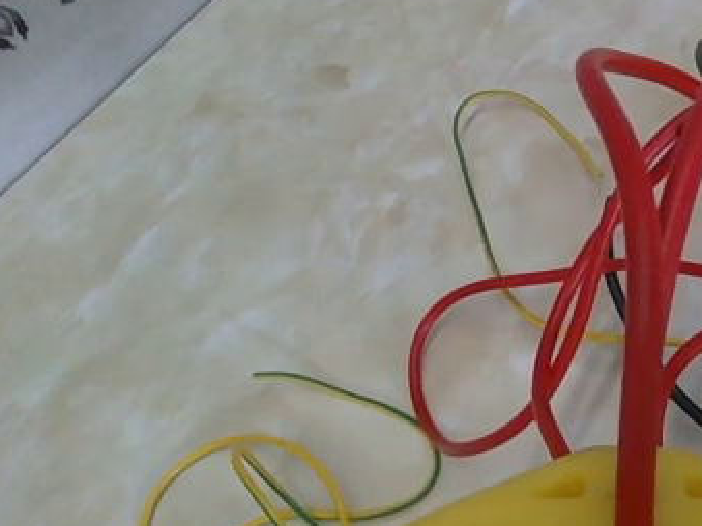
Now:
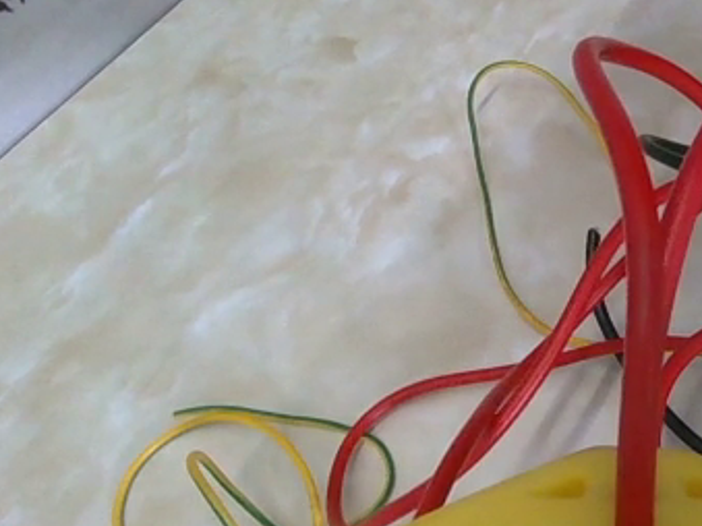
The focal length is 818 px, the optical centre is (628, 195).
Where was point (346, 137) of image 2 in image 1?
[343, 161]
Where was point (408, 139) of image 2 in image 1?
[403, 162]
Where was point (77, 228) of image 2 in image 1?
[85, 256]
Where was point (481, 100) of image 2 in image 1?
[465, 125]
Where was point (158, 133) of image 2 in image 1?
[160, 162]
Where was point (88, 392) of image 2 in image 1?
[103, 413]
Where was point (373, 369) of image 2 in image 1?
[379, 382]
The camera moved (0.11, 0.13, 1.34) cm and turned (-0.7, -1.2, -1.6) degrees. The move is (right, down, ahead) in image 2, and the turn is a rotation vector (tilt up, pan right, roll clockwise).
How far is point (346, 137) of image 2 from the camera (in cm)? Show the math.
Match in image 1: (343, 161)
Lens distortion: small
Without the rotation = (343, 161) rotated by (0.7, 1.2, 1.6) degrees = (363, 144)
Shift in x = 363 - 346 = 17 px
Pixels from centre = 363 - 628 = -265 px
Depth = (focal length * move right - pixels from centre * move ahead) / shift = (818 * 0.11 - (-265) * 1.34) / 17 = (89.98 - (-355.1)) / 17 = 445.08 / 17 = 26.2 cm
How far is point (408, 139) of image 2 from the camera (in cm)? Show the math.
Match in image 1: (403, 162)
Lens distortion: small
Without the rotation = (403, 162) rotated by (0.7, 1.2, 1.6) degrees = (422, 146)
Shift in x = 422 - 408 = 14 px
Pixels from centre = 422 - 628 = -206 px
Depth = (focal length * move right - pixels from centre * move ahead) / shift = (818 * 0.11 - (-206) * 1.34) / 14 = (89.98 - (-276.04)) / 14 = 366.02 / 14 = 26.1 cm
